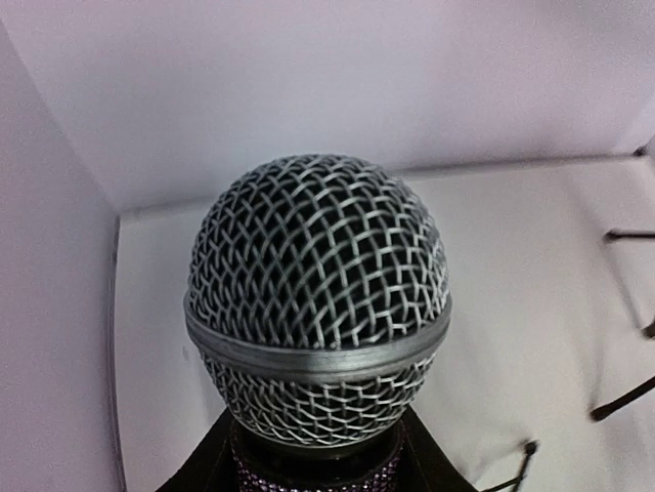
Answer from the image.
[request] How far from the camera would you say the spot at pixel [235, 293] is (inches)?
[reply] 2.1 in
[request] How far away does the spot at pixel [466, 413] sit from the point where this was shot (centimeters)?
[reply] 33.0 cm
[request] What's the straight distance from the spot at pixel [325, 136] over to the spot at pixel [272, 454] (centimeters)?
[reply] 40.0 cm
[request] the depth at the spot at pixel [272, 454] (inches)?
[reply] 2.5 in
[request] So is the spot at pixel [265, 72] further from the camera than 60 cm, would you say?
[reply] No
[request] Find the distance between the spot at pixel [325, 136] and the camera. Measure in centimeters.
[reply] 42.3 cm
